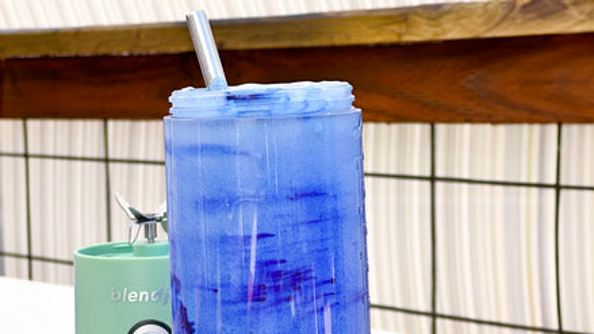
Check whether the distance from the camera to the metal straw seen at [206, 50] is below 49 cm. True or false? false
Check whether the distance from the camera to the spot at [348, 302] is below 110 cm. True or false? true
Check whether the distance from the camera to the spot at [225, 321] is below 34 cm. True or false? false
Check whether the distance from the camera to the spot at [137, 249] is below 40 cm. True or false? false
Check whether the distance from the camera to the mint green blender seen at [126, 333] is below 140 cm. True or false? true
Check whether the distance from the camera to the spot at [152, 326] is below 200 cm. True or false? true
